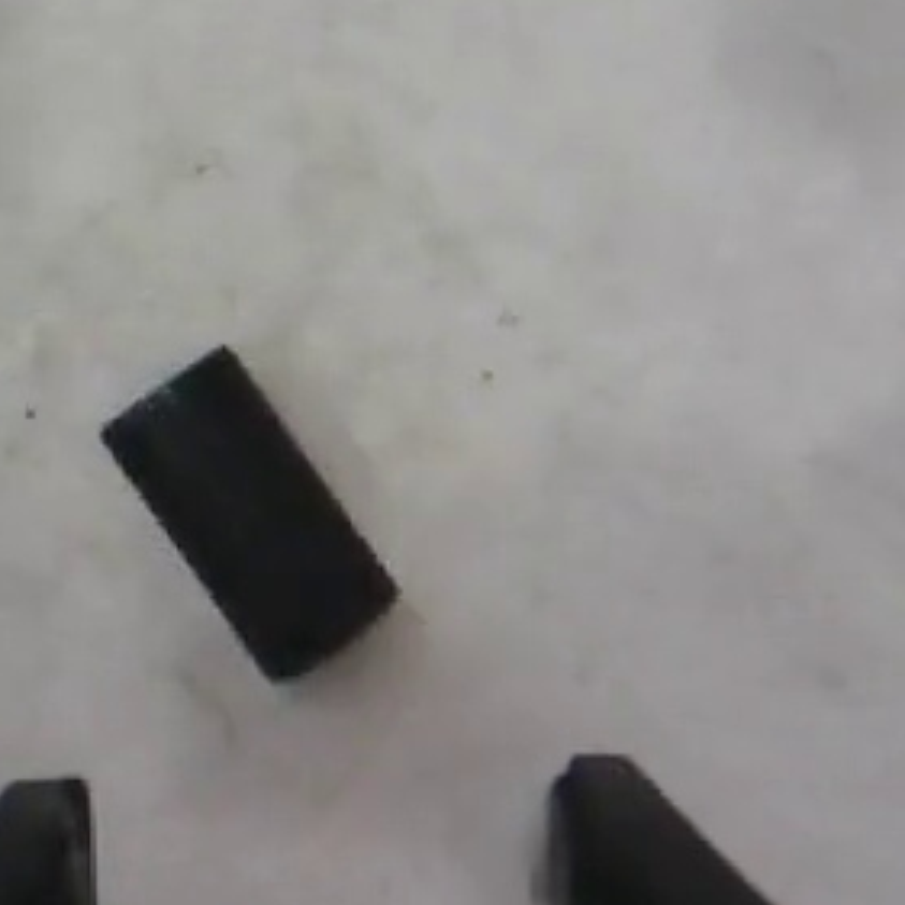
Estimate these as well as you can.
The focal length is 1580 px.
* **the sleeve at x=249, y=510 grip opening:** 2 centimetres
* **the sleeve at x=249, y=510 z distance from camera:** 18 centimetres
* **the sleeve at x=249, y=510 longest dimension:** 4 centimetres
